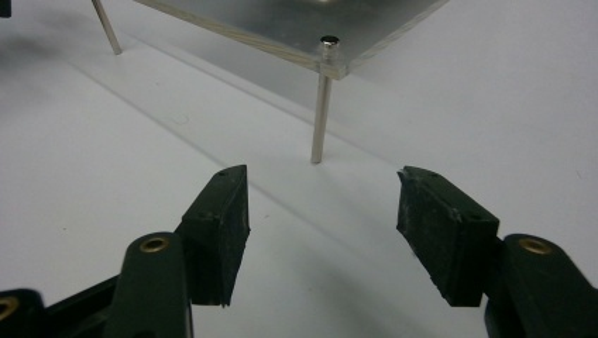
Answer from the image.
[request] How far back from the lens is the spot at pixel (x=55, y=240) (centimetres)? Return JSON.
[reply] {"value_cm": 15.9}
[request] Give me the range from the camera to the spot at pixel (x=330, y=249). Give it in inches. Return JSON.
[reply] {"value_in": 5.7}
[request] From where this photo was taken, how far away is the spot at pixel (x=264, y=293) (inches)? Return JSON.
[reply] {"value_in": 5.3}
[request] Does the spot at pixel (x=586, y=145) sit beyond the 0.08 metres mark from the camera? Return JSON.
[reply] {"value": true}
